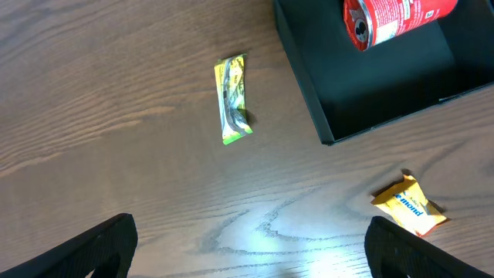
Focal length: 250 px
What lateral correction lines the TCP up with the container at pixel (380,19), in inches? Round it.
Right by 6 in
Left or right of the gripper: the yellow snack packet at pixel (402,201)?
Right
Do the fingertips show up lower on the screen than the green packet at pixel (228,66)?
Yes
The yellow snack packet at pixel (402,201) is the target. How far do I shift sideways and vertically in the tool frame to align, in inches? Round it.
Right by 8 in, then down by 5 in
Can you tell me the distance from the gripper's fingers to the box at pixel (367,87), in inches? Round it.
12 in
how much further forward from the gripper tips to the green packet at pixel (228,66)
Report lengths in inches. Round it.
11 in
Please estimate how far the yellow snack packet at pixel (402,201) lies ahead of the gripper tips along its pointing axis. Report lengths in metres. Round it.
0.17 m
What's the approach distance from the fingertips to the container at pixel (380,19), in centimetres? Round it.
24 cm
